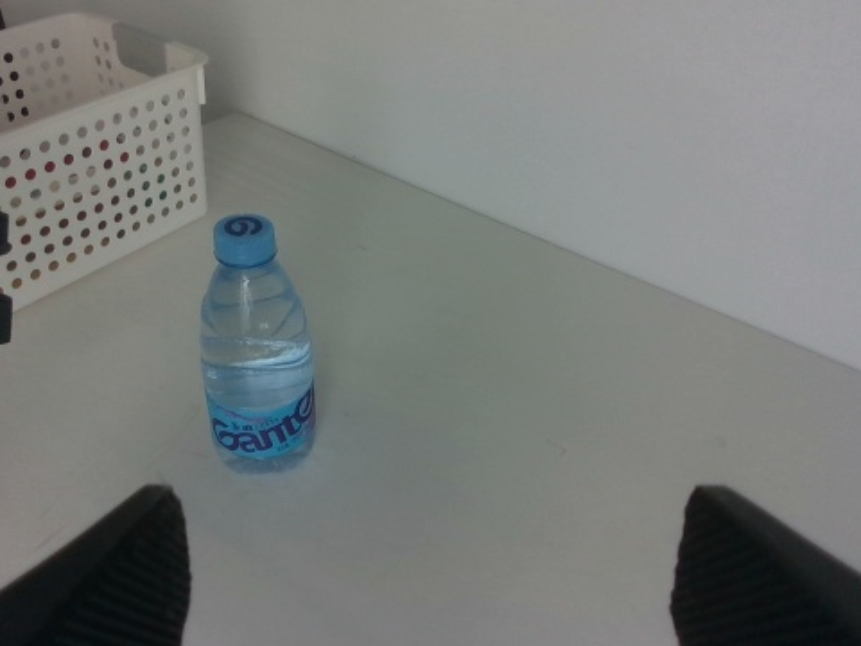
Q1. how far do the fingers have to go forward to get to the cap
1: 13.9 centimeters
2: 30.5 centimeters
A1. 2

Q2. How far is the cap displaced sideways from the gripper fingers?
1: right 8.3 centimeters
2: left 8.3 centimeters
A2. 2

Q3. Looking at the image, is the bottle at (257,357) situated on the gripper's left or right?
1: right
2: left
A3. 2

